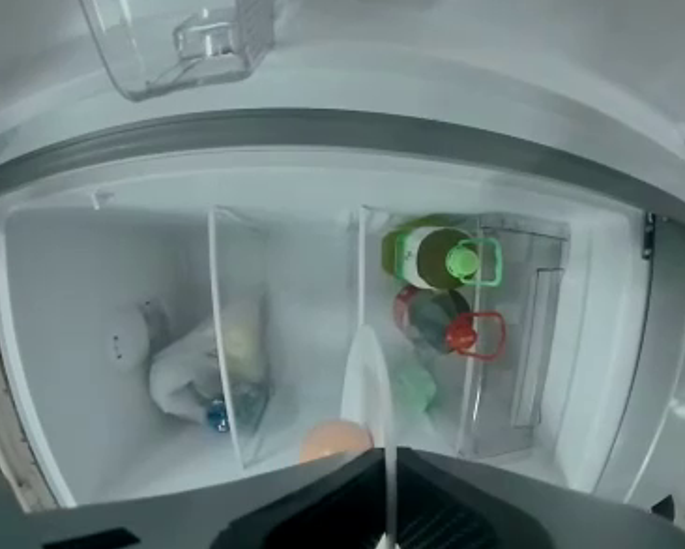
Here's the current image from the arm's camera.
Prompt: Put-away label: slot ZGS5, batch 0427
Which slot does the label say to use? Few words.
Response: Slot ZGS5

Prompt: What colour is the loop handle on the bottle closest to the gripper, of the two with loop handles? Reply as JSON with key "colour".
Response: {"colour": "red"}

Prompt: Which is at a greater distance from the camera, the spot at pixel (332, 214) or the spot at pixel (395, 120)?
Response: spot at pixel (332, 214)

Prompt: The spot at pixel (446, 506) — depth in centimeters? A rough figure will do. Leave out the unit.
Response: 6

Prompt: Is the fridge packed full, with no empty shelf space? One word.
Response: No

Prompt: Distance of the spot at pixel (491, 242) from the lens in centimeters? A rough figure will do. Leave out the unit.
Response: 32

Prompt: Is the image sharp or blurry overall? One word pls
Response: Blurry

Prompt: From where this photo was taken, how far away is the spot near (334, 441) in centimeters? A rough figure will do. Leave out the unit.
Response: 12

